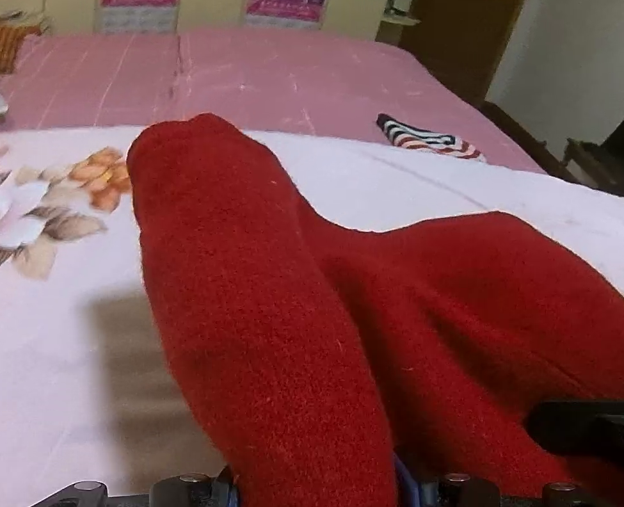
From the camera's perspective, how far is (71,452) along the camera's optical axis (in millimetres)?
191

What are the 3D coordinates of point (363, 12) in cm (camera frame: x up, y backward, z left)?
(138.8, -247.1, -27.7)

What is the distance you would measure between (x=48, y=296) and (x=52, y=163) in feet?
0.55

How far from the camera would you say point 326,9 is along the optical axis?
2.42 metres

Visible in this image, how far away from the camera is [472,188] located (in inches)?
19.47

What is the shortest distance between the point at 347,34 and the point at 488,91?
1508 millimetres

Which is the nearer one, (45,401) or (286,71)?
(45,401)

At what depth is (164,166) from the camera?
177mm

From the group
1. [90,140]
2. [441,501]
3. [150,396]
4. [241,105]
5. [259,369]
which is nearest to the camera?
[441,501]

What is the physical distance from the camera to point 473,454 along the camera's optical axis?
133 millimetres

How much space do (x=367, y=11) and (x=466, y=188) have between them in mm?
2383

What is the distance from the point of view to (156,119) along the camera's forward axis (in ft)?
3.64

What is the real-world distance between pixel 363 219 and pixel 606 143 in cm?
257.6

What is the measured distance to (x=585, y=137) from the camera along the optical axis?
2.65 metres

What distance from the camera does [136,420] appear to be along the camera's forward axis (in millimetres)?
214

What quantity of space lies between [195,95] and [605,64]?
2.59m

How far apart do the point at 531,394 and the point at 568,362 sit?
0.02m

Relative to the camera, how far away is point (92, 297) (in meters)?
0.27

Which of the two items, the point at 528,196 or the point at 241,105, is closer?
the point at 528,196

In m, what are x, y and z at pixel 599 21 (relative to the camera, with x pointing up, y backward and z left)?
(1.591, -2.405, -1.778)

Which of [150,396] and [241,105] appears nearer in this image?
[150,396]

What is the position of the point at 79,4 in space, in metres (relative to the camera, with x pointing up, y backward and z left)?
(1.335, -2.005, 1.166)

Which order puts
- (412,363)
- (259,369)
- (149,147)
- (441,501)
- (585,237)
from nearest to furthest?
(441,501)
(259,369)
(412,363)
(149,147)
(585,237)
